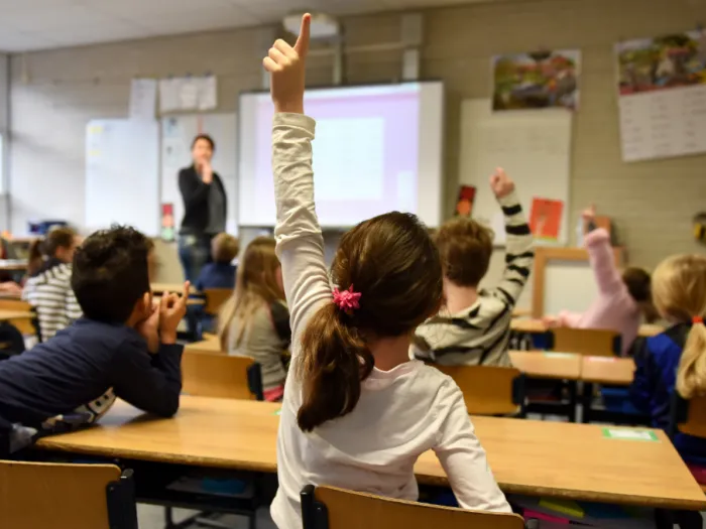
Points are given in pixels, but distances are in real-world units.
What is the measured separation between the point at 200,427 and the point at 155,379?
0.17m

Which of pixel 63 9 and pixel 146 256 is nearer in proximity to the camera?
pixel 146 256

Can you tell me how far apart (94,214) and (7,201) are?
1.39 meters

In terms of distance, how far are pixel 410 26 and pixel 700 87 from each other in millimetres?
2384

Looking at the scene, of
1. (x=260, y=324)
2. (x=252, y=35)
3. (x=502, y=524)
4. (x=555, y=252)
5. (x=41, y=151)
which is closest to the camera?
(x=502, y=524)

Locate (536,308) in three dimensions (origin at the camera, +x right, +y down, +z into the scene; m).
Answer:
(1.46, 0.36, 5.51)

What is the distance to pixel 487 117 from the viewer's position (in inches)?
233

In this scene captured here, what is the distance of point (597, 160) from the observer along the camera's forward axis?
18.7 ft

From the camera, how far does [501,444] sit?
4.87ft

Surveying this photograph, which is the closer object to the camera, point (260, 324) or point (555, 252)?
point (260, 324)

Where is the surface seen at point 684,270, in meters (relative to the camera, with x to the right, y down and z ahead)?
(1.10, 0.02, 2.30)

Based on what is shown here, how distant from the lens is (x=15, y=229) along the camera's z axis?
8.04 metres

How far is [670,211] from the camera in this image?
18.3 feet

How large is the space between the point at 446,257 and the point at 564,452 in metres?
0.88

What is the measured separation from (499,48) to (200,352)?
4.41m

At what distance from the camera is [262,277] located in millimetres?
2744

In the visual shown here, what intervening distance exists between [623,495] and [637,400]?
1304 mm

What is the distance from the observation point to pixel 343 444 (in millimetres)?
1112

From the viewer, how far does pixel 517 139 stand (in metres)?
5.83

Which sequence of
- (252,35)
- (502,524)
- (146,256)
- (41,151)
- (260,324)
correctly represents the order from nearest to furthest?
(502,524) < (146,256) < (260,324) < (252,35) < (41,151)

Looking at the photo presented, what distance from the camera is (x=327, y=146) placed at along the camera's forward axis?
20.8 feet

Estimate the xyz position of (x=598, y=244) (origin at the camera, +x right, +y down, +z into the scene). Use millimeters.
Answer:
(1221, -100, 3437)

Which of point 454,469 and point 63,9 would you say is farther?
point 63,9
